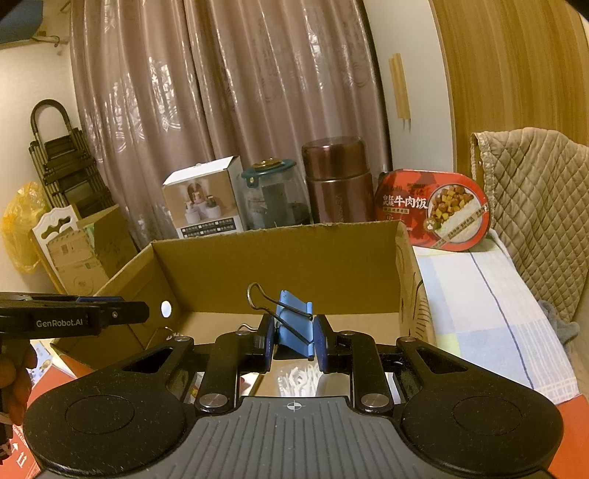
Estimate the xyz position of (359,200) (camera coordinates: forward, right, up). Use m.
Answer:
(0.432, 0.106, 0.088)

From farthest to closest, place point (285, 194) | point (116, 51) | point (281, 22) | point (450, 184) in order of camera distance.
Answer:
1. point (116, 51)
2. point (281, 22)
3. point (285, 194)
4. point (450, 184)

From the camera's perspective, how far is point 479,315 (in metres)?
0.286

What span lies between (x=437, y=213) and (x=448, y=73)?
0.285 metres

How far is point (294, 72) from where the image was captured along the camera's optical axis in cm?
110.3

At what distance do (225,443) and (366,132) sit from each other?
1.392 meters

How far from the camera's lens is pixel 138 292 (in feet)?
1.062

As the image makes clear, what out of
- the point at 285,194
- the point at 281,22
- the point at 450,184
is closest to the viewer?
the point at 450,184

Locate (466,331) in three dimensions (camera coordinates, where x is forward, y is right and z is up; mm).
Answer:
(274, 206, -90)

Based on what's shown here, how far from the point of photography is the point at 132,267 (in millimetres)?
319

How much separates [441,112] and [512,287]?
393 millimetres

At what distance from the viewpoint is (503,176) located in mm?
401

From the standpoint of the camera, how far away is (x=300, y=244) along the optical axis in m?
0.308

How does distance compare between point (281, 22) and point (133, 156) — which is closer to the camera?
point (281, 22)

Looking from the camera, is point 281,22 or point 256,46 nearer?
point 281,22

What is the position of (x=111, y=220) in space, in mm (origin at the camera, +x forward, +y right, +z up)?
(1015, -801, 154)

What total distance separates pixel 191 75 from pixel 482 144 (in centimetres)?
135.5

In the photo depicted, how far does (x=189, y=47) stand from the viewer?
1058 mm

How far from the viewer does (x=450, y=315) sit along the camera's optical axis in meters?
0.303

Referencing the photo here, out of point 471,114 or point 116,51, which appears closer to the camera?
point 471,114

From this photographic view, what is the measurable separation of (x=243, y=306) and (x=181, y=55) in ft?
4.737

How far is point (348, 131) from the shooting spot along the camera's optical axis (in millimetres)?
1224

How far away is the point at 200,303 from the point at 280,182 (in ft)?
0.787
